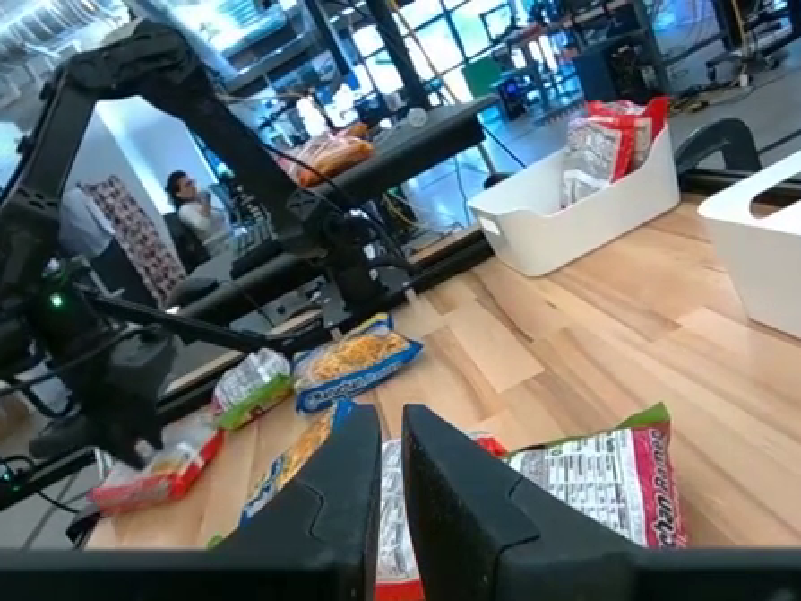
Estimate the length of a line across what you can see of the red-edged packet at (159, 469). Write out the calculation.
Physical size ≈ 14.0 cm
Opposite edges: (112, 514), (214, 420)
Size in the image = √((214 − 112)² + (514 − 420)²) = 139 px
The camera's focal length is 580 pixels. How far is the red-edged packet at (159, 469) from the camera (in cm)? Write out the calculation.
Distance = focal length × physical size ÷ size in the image = 580 × 14.0 ÷ 139 = 58.4 cm
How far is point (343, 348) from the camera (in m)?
0.62
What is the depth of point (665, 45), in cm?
395.0
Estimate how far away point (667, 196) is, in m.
0.59
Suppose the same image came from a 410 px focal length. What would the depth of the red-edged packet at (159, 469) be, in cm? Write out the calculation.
Distance = focal length × physical size ÷ size in the image = 410 × 14.0 ÷ 139 = 41.3 cm
